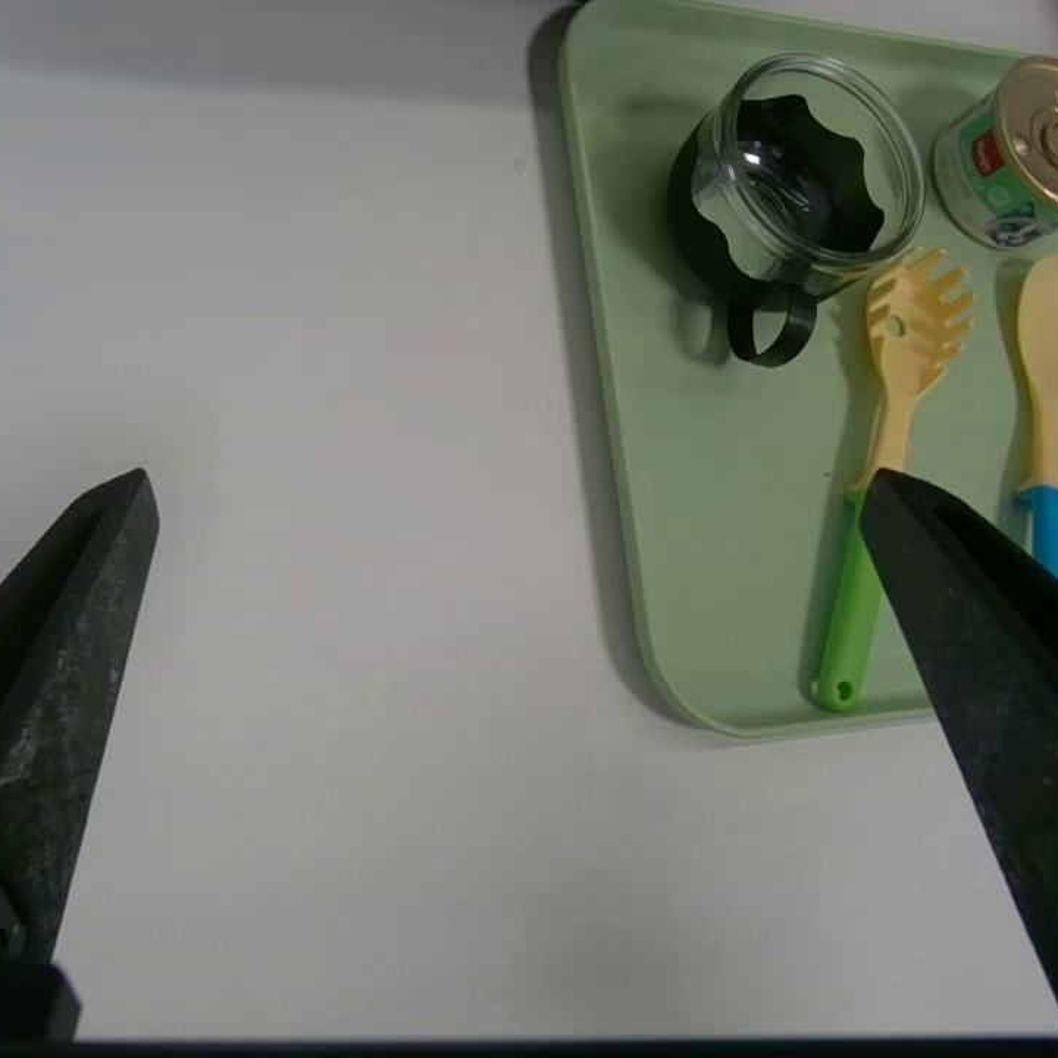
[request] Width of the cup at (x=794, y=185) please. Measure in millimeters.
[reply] 87 millimeters
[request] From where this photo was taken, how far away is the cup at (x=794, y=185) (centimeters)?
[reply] 33 centimeters
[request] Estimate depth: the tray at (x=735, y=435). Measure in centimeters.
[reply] 33 centimeters
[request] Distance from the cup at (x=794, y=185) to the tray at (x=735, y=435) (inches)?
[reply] 4 inches
